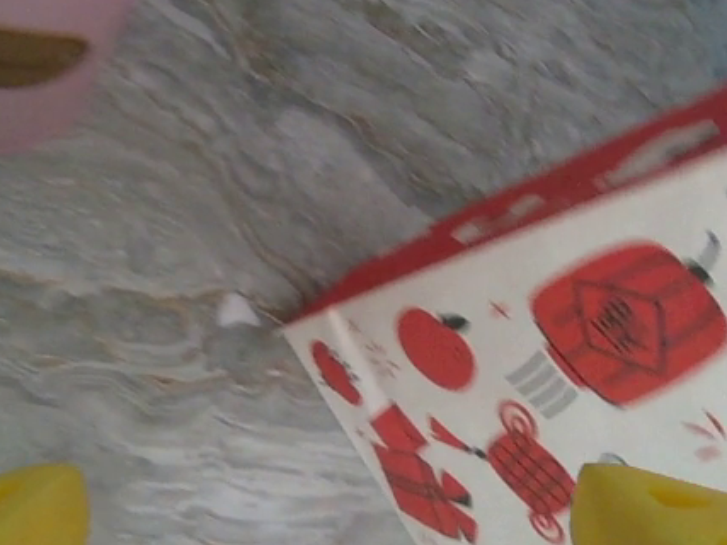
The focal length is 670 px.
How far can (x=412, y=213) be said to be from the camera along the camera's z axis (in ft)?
1.404

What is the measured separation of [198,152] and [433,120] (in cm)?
17.9

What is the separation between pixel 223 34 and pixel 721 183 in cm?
29.8

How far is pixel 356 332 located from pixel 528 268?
0.108 meters

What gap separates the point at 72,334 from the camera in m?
0.293

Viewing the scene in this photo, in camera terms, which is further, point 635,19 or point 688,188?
point 635,19

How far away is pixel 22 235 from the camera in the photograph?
0.291m

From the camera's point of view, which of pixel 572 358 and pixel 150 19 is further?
pixel 150 19

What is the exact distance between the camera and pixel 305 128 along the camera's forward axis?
0.397 metres

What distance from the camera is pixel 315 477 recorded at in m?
0.344

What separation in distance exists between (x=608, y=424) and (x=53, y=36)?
22.4 cm

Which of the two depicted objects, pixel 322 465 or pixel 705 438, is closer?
pixel 705 438

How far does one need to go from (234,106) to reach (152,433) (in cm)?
18.4

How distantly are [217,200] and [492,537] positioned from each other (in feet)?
0.693

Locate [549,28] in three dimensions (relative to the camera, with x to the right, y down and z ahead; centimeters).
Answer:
(15.8, -20.9, 57.2)

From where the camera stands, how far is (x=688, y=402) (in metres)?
0.197

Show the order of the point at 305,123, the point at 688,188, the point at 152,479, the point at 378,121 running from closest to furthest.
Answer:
the point at 688,188 < the point at 152,479 < the point at 305,123 < the point at 378,121

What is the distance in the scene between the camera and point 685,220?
0.567 ft

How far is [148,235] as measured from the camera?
1.067 feet

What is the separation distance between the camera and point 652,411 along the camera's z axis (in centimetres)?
20.7

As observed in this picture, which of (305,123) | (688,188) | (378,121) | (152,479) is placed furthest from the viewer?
(378,121)

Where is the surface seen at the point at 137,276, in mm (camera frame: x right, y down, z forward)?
(-110, 2, 317)

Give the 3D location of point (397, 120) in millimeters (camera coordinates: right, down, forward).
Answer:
(22, -101, 442)
